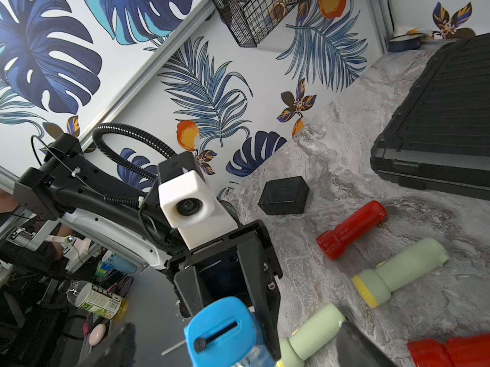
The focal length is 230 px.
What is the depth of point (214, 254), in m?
0.204
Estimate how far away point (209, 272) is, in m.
0.209
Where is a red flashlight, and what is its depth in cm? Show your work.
Pixel: (370, 214)
Edges: (323, 251), (381, 205)
Size in pixels = sqrt((381 - 323)**2 + (251 - 205)**2) = 74 px
Physical size ~ 12.2 cm
Distance from the camera = focal length * physical size / size in pixels = 230 * 12.2 / 74 = 37.9 cm
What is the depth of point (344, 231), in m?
0.409
